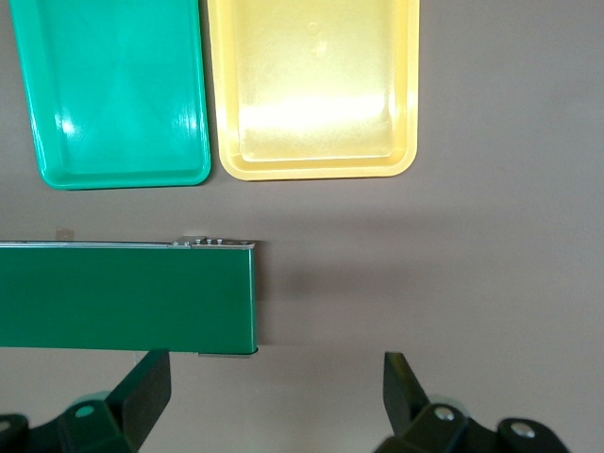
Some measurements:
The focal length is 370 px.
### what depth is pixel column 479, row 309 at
53.7 centimeters

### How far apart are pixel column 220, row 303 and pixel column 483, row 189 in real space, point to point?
39.5 centimeters

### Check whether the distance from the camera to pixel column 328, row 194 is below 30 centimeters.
No

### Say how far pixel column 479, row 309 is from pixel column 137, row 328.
49.3 centimeters

